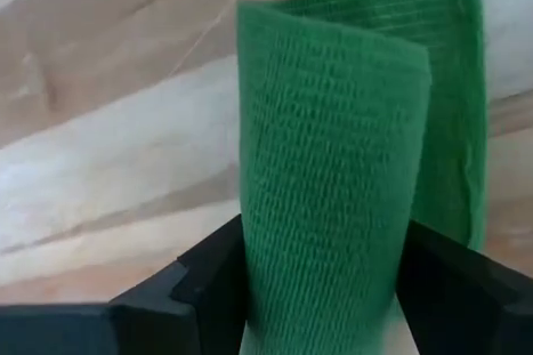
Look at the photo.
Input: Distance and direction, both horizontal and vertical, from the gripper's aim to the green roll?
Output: 0.3cm to the right, then 4.9cm up.
